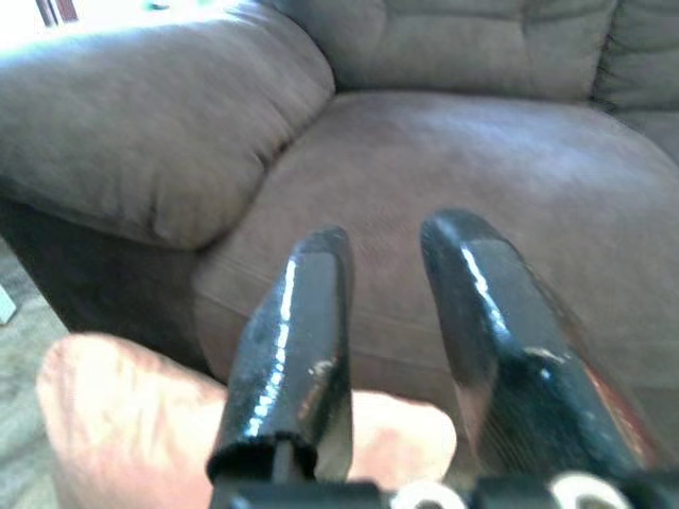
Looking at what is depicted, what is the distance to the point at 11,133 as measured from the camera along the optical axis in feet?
0.998

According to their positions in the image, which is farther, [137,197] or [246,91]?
[246,91]

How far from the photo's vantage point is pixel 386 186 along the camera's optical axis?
425 millimetres

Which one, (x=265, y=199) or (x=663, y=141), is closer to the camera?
(x=265, y=199)

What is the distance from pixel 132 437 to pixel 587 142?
578 mm

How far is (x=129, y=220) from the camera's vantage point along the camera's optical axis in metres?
0.324

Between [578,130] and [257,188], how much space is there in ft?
1.353

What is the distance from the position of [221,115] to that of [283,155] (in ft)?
0.323

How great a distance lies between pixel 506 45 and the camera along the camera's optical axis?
2.217 feet

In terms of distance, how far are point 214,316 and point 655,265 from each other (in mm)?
389

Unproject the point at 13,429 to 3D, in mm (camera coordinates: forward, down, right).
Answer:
(694, 300, -531)

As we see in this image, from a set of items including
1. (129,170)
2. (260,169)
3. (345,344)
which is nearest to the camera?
(345,344)

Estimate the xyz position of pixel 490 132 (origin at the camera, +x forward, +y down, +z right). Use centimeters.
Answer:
(51.5, -14.0, 18.7)

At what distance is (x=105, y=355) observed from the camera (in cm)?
41.0

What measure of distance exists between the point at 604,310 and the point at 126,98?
423 millimetres

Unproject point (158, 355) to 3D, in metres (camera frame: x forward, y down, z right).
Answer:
(0.451, 0.115, -0.190)

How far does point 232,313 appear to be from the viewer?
15.09 inches

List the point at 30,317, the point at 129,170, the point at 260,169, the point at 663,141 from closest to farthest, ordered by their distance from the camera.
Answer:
the point at 129,170
the point at 260,169
the point at 663,141
the point at 30,317

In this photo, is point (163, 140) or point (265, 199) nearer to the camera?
point (163, 140)

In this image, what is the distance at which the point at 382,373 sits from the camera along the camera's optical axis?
1.240 ft

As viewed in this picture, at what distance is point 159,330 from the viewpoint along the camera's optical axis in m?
0.445

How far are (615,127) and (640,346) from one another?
1.249 ft

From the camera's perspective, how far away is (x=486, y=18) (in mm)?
669
